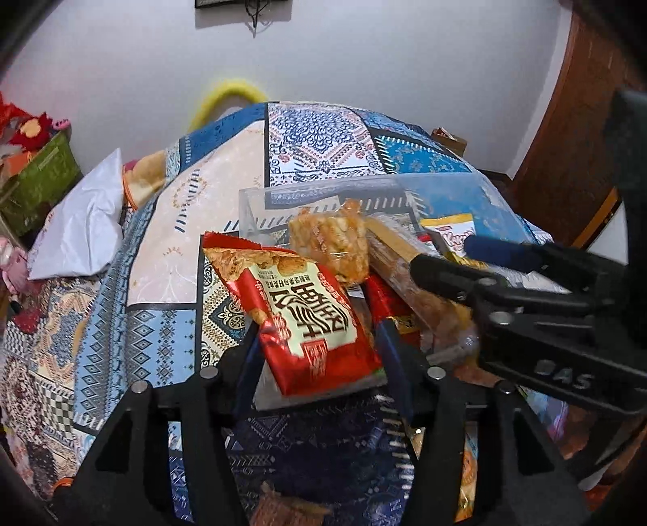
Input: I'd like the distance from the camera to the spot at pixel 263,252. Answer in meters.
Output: about 0.130 m
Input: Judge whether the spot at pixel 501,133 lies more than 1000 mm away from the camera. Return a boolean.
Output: true
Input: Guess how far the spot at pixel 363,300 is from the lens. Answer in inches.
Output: about 6.8 in
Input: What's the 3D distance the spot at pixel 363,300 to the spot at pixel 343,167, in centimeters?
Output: about 21.7 cm
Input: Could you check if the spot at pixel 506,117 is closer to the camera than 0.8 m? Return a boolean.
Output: false
